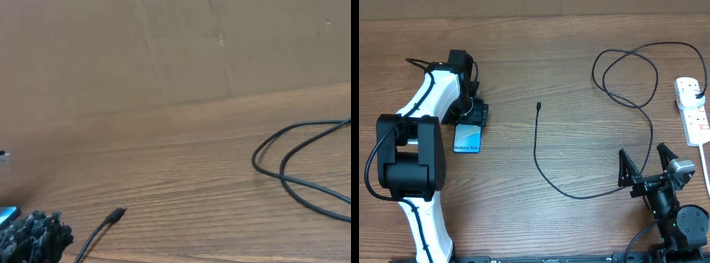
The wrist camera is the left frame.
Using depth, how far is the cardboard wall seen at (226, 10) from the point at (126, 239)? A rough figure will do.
~41cm
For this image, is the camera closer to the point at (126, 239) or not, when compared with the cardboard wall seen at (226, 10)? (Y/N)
Y
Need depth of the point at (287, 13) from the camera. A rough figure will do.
~54cm
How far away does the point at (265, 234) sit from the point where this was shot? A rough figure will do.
~32cm
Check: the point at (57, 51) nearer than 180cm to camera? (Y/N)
Y
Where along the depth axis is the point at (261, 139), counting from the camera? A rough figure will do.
~48cm
